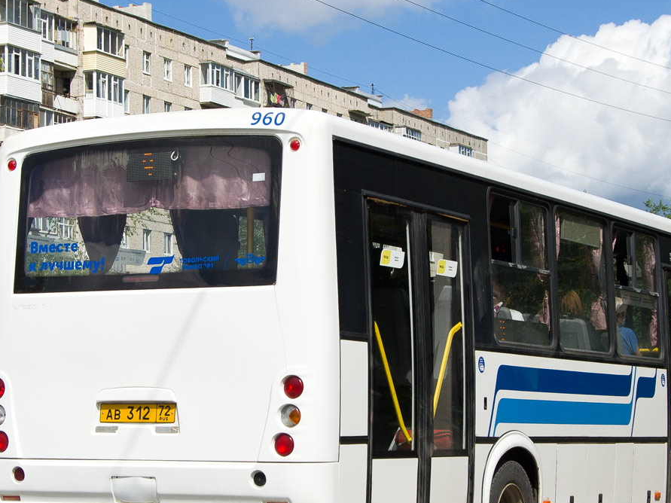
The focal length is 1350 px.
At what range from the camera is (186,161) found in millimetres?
9078

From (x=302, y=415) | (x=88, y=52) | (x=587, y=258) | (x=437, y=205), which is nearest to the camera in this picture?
(x=302, y=415)

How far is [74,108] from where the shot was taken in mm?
71959

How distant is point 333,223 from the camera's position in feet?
28.7

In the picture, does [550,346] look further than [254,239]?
Yes

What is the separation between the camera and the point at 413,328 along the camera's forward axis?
9453 millimetres

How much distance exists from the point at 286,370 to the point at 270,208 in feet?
3.52

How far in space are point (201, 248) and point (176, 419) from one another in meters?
1.12

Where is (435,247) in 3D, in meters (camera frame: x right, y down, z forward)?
(0.74, -0.03, 9.93)

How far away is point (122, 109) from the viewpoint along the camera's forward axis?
74.4 meters

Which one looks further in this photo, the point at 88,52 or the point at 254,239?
the point at 88,52

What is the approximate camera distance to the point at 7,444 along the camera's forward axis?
9.25 m

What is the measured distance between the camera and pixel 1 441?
9273 mm

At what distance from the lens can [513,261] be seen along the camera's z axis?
1094 cm

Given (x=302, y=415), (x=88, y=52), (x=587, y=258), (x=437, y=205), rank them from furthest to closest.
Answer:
(x=88, y=52)
(x=587, y=258)
(x=437, y=205)
(x=302, y=415)

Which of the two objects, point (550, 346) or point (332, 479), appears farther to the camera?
point (550, 346)

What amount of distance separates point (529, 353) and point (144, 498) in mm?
3631

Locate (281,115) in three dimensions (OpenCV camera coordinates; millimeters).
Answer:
(-357, -895, 8922)

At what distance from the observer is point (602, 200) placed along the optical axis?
1272 centimetres

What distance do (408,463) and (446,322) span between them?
1150 mm

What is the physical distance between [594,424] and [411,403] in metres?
3.17

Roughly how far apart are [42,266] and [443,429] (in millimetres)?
3078

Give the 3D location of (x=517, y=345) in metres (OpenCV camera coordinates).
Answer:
(1.46, 0.75, 10.78)
